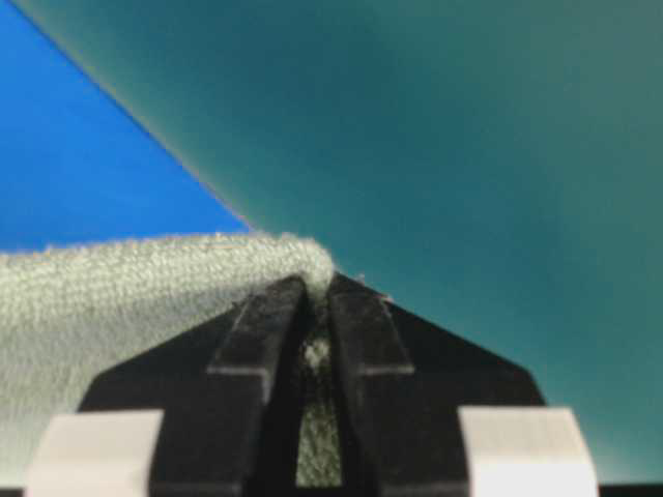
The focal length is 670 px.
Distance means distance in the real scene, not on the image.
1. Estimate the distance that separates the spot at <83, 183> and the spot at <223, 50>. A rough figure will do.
129 millimeters
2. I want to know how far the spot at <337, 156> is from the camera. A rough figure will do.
398 millimeters
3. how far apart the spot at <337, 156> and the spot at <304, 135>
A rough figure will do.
24 millimeters
